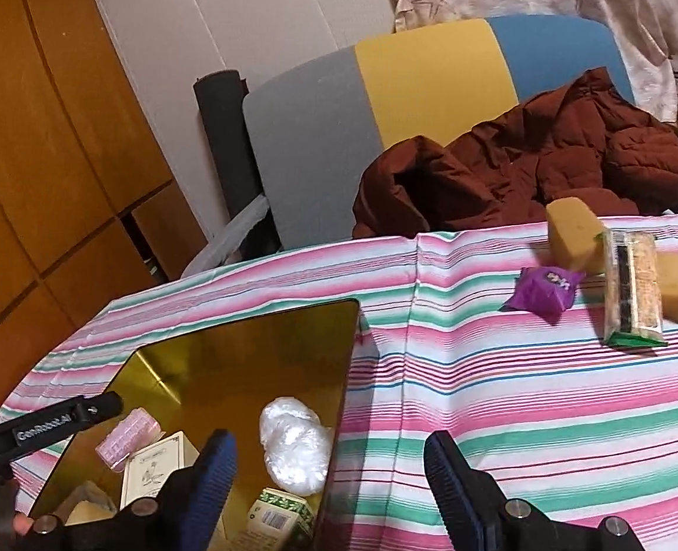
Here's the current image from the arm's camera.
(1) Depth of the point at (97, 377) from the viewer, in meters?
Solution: around 0.460m
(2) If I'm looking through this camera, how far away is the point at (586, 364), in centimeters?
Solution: around 21.1cm
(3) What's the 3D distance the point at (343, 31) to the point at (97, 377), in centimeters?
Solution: around 118.7cm
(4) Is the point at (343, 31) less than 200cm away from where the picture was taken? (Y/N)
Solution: Y
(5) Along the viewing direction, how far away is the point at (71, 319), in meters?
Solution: around 0.837m
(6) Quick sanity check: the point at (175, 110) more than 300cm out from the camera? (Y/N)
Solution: N
